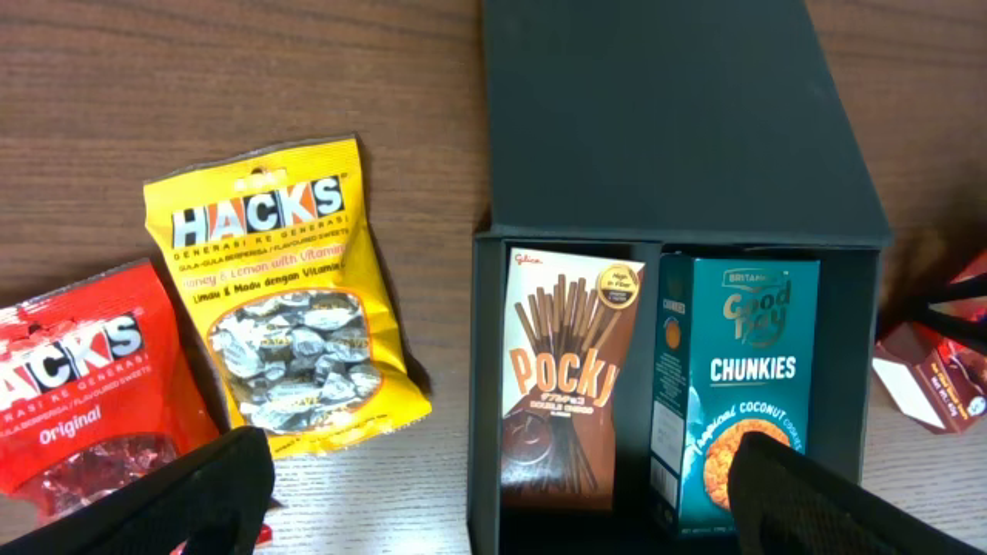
finger-to-lid gap = 20.3 cm
fingertips to the yellow packet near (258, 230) along approach axis = 17.1 cm
the yellow packet left/right of gripper = left
